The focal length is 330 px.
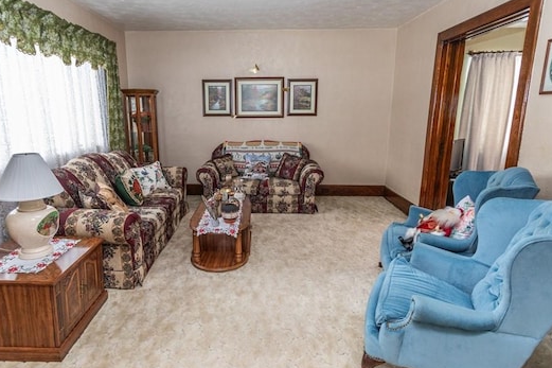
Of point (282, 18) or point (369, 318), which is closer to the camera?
point (369, 318)

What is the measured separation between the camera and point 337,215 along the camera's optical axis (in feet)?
14.5

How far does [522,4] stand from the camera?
2588 millimetres

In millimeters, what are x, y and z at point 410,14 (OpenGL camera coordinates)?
(1684, 2145, -4187)

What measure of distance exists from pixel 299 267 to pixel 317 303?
54cm

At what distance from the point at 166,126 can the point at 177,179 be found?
59.0 inches

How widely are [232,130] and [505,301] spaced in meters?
4.29

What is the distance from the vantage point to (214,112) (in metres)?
5.08

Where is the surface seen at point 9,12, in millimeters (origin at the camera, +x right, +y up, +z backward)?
(-2086, 1341, -2344)

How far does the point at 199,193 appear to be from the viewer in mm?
5350

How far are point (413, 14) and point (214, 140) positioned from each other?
128 inches

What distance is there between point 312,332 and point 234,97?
12.4 feet

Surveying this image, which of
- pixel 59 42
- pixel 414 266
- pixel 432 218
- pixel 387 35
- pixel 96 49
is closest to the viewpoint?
pixel 414 266

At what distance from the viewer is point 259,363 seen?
1891 millimetres

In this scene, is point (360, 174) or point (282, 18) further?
point (360, 174)

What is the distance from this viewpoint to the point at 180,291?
2.56m

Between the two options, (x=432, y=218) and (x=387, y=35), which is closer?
(x=432, y=218)

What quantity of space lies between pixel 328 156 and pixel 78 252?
402 centimetres

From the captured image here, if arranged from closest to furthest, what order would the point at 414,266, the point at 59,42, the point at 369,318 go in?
1. the point at 369,318
2. the point at 414,266
3. the point at 59,42

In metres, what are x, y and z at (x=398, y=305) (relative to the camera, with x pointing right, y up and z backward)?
(0.58, -0.58, -1.63)

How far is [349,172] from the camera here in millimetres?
5415

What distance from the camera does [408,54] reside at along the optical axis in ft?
15.1

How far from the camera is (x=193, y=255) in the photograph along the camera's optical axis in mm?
2993
